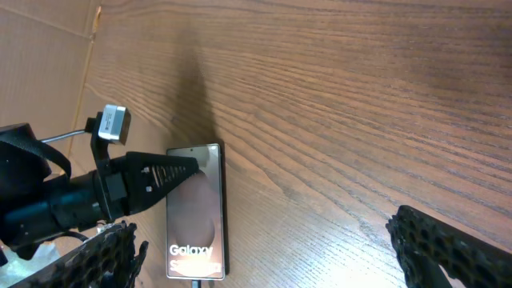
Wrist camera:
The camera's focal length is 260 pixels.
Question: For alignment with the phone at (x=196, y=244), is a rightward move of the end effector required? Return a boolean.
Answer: False

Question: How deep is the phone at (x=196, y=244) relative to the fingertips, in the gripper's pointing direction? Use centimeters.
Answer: It's 17.3 centimeters.

